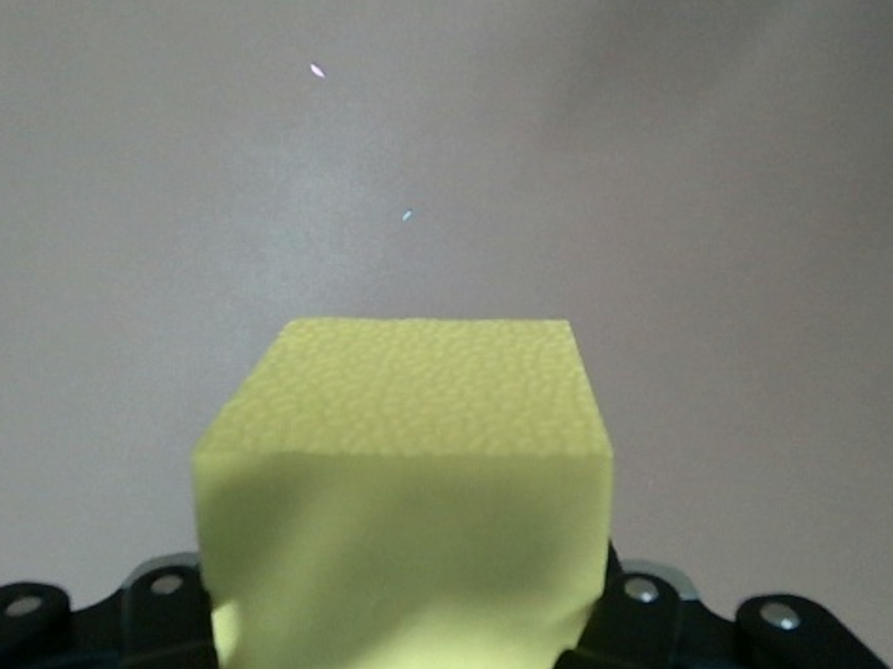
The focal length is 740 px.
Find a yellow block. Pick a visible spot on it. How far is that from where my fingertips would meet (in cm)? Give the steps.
Where the fingertips would meet: pixel (423, 541), depth: about 16.4 cm
Yellow block: pixel (401, 477), depth: about 10.4 cm
Ahead = object depth - fingertip depth = 10.4 - 16.4 = -6.0 cm
Right of the fingertips: about 0.1 cm
Down from the fingertips: about -3.2 cm
Straight-line distance = sqrt(ahead^2 + right^2 + down^2) = sqrt((-6.0)^2 + 0.1^2 + (-3.2)^2) = 6.8 cm
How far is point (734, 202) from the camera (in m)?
0.404
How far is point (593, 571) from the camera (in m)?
0.108
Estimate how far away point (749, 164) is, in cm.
39.7
